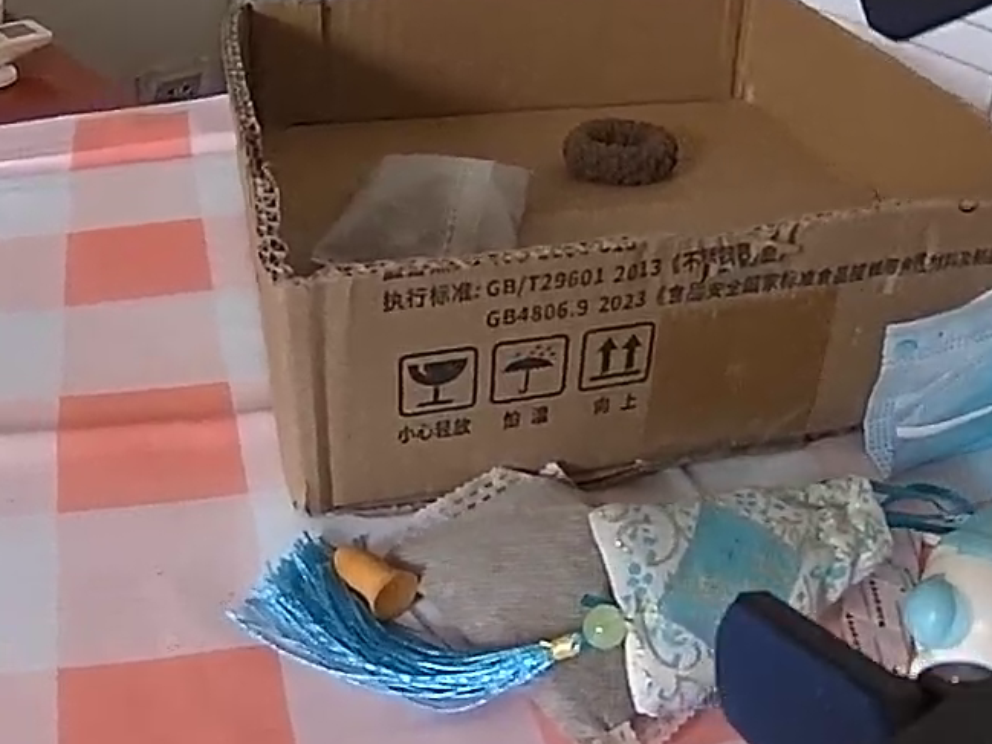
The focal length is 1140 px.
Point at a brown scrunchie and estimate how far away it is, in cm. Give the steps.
Position in the image: (615, 150)
Opposite edges: (563, 152), (680, 152)
Size in pixels = 680 - 563 = 117 px
Physical size ≈ 4.8 cm
Depth = focal length · physical size / size in pixels = 1140 · 4.8 / 117 = 46.8 cm
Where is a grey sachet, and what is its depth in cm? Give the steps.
Position in the image: (427, 211)
Opposite edges: (343, 211), (526, 199)
Size in pixels = √((526 - 343)² + (211 - 199)²) = 183 px
Physical size ≈ 6.5 cm
Depth = focal length · physical size / size in pixels = 1140 · 6.5 / 183 = 40.5 cm
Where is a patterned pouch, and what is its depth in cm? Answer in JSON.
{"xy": [725, 552], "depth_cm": 24.0}
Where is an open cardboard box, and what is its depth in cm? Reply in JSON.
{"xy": [664, 361], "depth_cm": 29.6}
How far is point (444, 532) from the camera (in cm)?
29.0
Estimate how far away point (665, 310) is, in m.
0.287
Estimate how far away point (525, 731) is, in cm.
24.9
